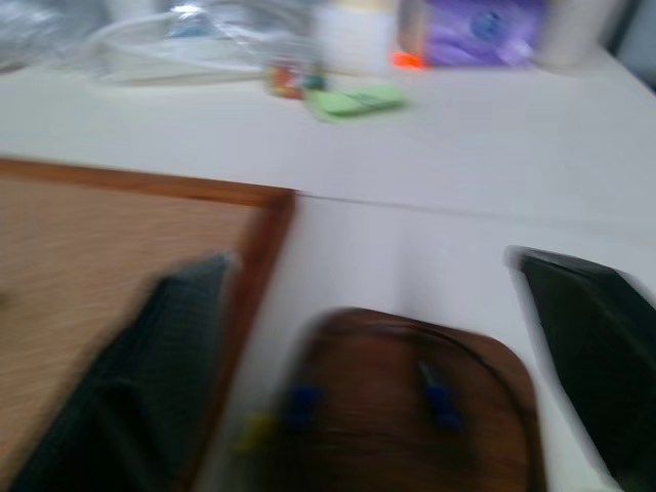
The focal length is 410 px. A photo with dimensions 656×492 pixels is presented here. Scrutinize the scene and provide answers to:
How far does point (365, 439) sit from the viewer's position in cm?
13.6

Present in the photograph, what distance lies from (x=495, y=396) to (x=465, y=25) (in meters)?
0.410

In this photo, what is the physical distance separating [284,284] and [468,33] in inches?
15.13

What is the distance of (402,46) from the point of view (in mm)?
434

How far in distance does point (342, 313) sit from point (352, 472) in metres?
0.063

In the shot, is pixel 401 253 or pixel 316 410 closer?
pixel 316 410

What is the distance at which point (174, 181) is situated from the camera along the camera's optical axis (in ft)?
0.811

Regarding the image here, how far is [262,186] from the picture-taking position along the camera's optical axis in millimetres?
248

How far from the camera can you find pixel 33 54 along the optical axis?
0.422m

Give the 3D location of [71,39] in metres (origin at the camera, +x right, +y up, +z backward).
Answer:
(-0.265, 0.216, -0.418)

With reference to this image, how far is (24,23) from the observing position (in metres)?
0.422

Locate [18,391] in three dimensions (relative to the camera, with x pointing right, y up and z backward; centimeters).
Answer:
(-11.0, -5.2, -14.4)

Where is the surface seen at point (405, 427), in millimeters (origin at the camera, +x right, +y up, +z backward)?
(28, -63, -140)

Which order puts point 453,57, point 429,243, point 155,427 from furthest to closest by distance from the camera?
point 453,57, point 429,243, point 155,427

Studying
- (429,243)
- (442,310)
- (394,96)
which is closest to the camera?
(442,310)

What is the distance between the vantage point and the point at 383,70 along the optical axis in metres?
0.436

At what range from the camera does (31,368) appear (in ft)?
0.494

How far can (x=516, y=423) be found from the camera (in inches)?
5.65

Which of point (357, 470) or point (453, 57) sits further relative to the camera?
point (453, 57)

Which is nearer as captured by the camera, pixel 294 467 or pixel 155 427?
pixel 155 427

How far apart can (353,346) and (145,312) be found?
0.352 ft

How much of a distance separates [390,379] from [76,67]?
42.4 centimetres

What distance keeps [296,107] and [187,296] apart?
0.316m
